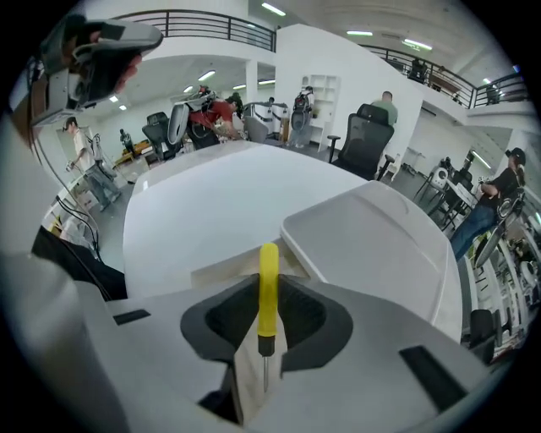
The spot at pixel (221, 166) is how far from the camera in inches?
17.6 in.

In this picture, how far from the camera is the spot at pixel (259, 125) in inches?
55.8 in.

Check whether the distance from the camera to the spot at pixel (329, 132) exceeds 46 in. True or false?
True.

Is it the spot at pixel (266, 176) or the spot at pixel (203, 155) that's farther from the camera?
The spot at pixel (203, 155).

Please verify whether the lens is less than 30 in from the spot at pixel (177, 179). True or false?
True.

